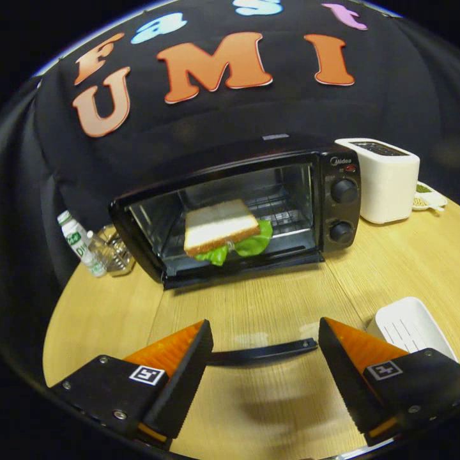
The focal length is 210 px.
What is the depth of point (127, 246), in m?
0.26
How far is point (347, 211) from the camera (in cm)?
27.3
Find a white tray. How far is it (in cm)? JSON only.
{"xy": [404, 324], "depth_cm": 18.7}
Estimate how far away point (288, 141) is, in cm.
30.2
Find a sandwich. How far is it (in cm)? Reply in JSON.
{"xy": [225, 229], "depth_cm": 27.0}
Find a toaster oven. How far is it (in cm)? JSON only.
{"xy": [282, 189], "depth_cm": 47.1}
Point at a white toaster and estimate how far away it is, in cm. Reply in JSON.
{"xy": [390, 165], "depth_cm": 28.8}
